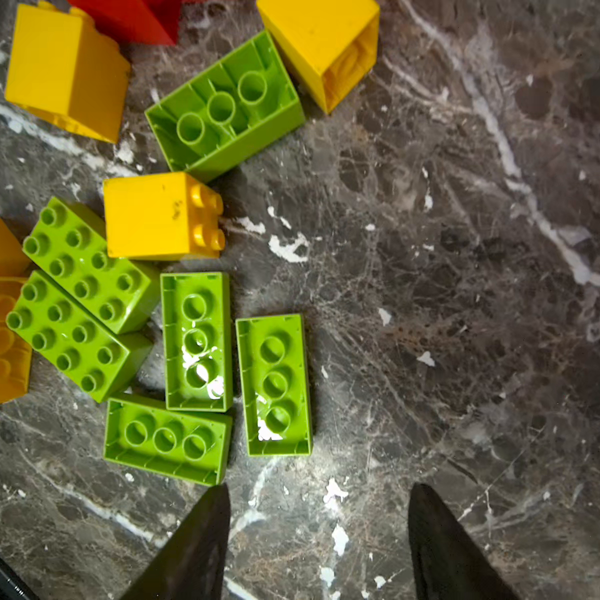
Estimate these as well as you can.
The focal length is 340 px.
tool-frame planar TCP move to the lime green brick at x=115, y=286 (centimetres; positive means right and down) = -9.6, -2.5
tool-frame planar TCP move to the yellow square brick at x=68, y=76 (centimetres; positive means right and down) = -10.9, -10.7
